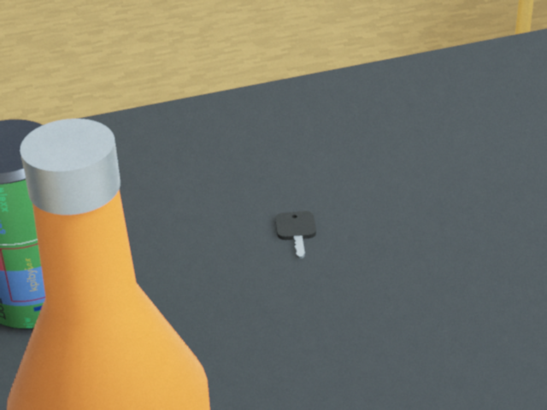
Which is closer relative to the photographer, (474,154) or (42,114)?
(474,154)

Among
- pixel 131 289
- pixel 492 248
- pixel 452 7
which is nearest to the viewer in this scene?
pixel 131 289

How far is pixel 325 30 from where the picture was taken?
2857 millimetres

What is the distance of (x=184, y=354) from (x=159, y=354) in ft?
0.064

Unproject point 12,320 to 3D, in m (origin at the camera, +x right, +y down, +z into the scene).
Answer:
(-0.164, 0.073, 0.741)

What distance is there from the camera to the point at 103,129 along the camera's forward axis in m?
0.382

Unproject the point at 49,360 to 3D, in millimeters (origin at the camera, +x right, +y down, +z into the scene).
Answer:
(-78, 54, 410)

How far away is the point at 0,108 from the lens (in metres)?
2.611

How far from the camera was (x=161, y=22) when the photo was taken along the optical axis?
2.912 meters

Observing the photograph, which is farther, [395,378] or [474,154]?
[474,154]

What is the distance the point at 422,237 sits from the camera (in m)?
0.814

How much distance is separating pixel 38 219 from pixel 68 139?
1.13 inches

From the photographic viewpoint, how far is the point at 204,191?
2.831ft

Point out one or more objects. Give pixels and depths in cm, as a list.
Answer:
- key (296, 228): 81.9 cm

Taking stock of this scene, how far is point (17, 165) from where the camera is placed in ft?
2.238

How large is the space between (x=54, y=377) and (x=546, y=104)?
2.057ft

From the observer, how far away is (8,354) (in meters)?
0.731

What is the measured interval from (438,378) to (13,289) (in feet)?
0.869
